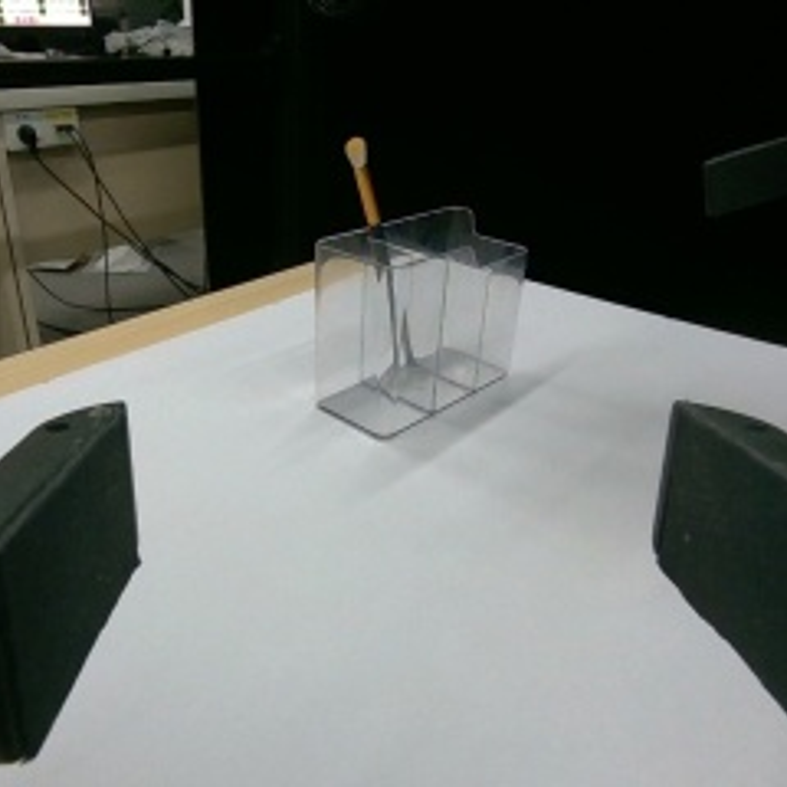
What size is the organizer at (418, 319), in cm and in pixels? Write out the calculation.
Real span ≈ 12.3 cm
Edge pixels: (421, 218), (421, 418)
Span in pixels = 418 - 218 = 200 px
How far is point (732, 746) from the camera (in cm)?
23.6
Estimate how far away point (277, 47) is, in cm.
131.6
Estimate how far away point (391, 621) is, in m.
0.28
